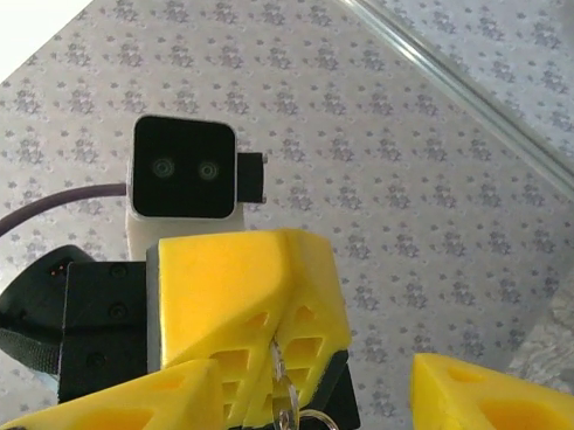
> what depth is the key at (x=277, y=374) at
around 4.6in
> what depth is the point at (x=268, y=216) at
around 30.8in
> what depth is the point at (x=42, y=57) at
around 31.3in
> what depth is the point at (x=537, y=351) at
around 25.9in
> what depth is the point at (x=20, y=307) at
around 8.7in
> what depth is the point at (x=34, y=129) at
around 30.5in
